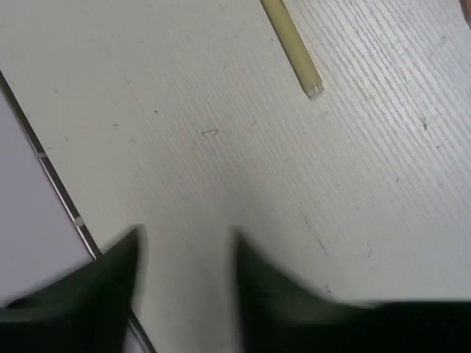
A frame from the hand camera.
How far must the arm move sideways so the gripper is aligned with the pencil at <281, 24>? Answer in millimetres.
right: 56mm

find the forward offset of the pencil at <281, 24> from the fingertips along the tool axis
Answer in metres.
0.156m

